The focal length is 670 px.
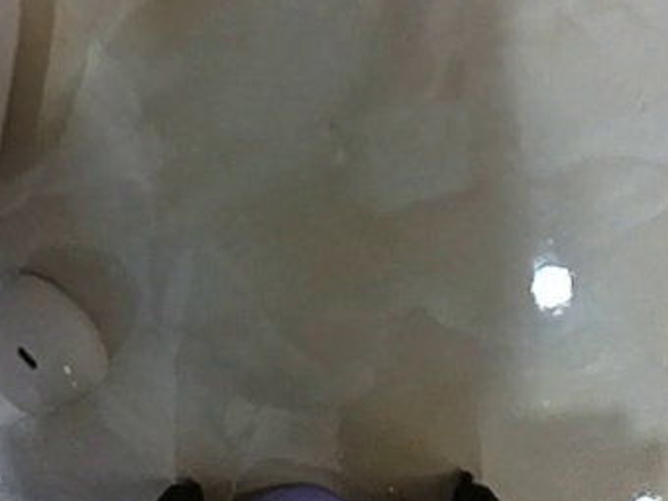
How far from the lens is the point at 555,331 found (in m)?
0.084

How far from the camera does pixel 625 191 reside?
0.075 metres

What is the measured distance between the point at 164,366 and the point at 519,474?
0.179 ft

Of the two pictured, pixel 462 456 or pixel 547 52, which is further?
pixel 462 456

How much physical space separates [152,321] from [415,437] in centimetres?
4.0

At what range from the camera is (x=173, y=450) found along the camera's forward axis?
0.094 m

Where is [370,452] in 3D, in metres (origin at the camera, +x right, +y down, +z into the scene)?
(0.005, 0.029, 0.093)

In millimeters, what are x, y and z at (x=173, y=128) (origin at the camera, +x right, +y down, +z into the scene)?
(-18, -13, 73)

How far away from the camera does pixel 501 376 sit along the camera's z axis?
0.087 meters

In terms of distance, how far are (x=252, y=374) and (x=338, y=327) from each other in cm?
1.4

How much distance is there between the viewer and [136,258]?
80mm

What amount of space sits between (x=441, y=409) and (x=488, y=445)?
0.010m

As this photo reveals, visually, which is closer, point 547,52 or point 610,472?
point 547,52

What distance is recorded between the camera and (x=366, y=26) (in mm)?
67

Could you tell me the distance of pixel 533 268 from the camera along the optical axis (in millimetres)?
80

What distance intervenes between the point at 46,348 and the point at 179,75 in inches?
1.38

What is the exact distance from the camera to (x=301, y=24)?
0.067 meters

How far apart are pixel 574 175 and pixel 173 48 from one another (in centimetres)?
4.8

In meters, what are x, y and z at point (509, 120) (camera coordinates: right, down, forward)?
(0.020, -0.014, 0.072)

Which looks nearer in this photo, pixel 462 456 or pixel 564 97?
pixel 564 97

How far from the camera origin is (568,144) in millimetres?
73
